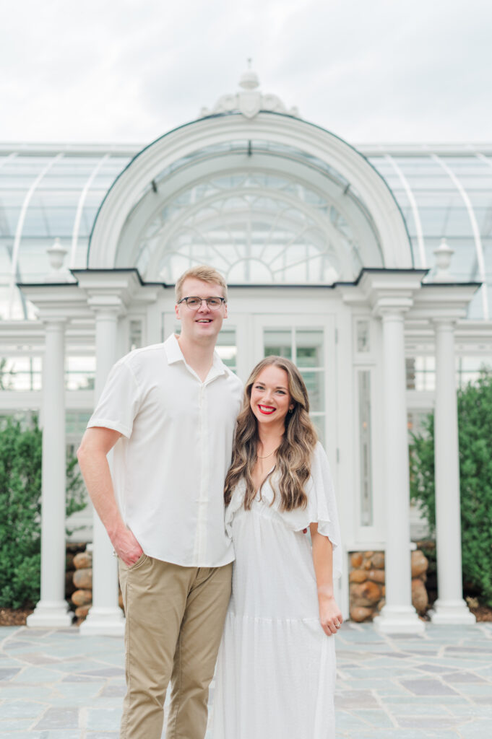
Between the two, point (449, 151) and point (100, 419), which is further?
point (449, 151)

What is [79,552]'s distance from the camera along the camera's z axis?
7.36 meters

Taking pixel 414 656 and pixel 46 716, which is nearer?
pixel 46 716

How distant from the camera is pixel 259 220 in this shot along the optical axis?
284 inches

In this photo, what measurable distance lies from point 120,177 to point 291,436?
4486mm

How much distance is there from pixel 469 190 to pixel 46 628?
7531 mm

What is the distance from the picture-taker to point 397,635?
6098 millimetres

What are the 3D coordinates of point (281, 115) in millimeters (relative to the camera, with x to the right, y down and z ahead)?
(333, -2386, 6594)

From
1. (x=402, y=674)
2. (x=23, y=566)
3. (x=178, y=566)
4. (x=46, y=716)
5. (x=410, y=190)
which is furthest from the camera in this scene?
(x=410, y=190)

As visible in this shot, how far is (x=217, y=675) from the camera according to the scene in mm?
2717

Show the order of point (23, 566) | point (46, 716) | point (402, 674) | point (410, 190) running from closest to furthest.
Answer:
point (46, 716) → point (402, 674) → point (23, 566) → point (410, 190)

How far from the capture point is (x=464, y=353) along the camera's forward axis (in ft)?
27.1

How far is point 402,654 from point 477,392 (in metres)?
2.94

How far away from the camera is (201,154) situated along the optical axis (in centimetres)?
687

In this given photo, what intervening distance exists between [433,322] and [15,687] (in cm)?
481

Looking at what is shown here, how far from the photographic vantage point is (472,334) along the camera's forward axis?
8.11m

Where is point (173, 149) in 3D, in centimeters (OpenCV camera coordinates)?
(-68, -207, 658)

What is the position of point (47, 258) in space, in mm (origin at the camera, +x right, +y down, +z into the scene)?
(-2497, -1403, 8820)

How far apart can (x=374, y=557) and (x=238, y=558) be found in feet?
14.3

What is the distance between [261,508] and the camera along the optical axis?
103 inches

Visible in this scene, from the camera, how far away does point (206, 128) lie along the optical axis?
658cm

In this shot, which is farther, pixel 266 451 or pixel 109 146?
pixel 109 146

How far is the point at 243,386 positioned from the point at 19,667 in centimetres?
340
